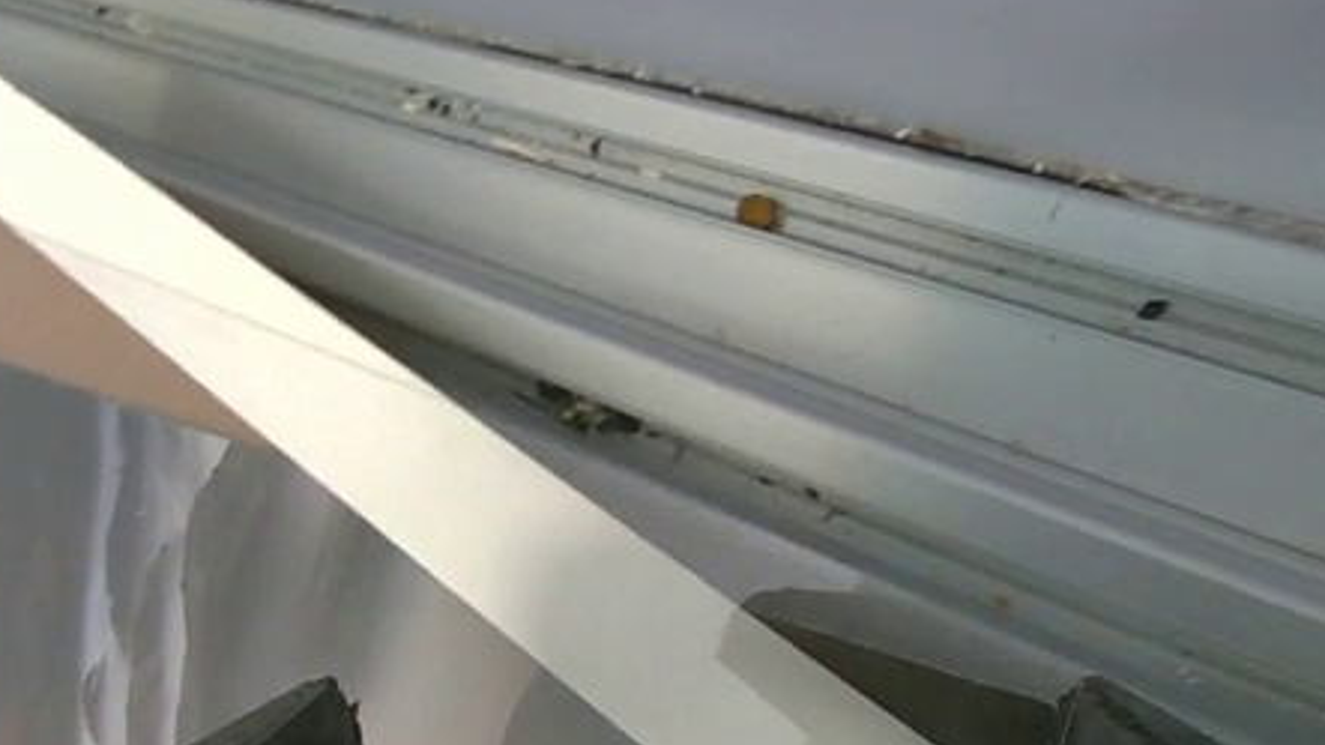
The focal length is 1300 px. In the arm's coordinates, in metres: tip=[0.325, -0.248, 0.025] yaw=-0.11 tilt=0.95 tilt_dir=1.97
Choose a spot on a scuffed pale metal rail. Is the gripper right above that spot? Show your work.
Scuffed pale metal rail: pixel (1317, 483)
Going straight down, the gripper lands at: (776, 663)
Error right in the picture ≈ 0.053 m
Error up in the picture ≈ 0.022 m
Picture right, in the arm's axes = (cos(yaw), sin(yaw)) = (cos(-0.11), sin(-0.11)) = (0.994, -0.110)
Picture up, in the arm's axes = (-sin(yaw), cos(yaw)) = (0.110, 0.994)
Move = error right × picture right + error up × picture up = 0.053 × (0.994, -0.110) + 0.022 × (0.110, 0.994) = (0.055, 0.016) m
New position = tip + move = (0.325, -0.248) + (0.055, 0.016) = (0.380, -0.232) m
Distance to move = √(0.055² + 0.016²) = 0.057 m
Lined up (within 0.02 m)? 0.057 ≥ 0.02, so no
